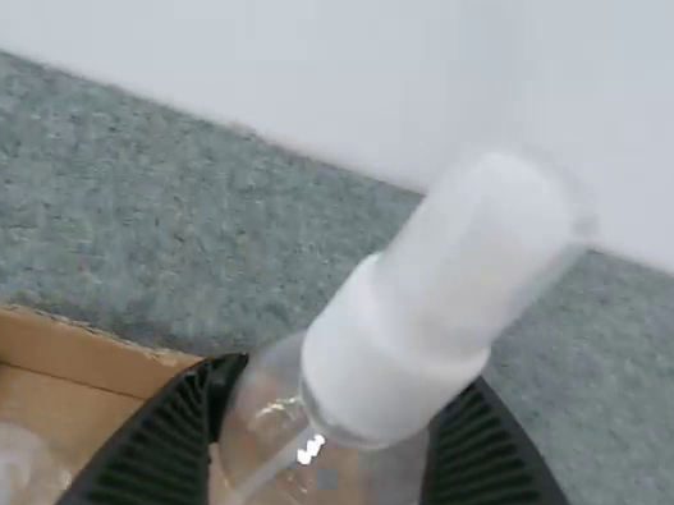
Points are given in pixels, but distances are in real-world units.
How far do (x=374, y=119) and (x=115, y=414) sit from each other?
0.632 ft

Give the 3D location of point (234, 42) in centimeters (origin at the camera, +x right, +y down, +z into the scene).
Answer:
(-5.1, -10.4, 28.7)

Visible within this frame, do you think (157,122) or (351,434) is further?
(157,122)

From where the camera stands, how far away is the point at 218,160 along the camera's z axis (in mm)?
319

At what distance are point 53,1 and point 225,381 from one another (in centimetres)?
25.9

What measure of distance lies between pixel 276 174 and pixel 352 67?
7.4 centimetres

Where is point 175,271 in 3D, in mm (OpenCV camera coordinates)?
(-77, 9, 277)

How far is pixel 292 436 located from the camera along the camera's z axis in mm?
109

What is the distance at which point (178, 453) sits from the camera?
88 mm

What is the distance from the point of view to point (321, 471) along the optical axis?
109mm

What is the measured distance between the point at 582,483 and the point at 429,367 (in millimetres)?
244

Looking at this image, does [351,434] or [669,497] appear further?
[669,497]

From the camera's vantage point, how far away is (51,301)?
254mm

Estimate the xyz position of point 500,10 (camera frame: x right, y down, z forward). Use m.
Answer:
(0.072, -0.106, 0.251)

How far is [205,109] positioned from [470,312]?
0.280 m

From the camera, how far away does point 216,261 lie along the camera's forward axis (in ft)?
0.938

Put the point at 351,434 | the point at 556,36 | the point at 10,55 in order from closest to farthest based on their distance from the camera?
the point at 351,434 → the point at 556,36 → the point at 10,55

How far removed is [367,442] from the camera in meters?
0.105

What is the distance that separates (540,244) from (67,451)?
213 mm

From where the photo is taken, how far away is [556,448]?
0.949 feet

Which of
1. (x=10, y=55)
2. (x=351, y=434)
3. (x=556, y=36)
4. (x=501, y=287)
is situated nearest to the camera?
(x=501, y=287)

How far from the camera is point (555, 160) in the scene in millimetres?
317
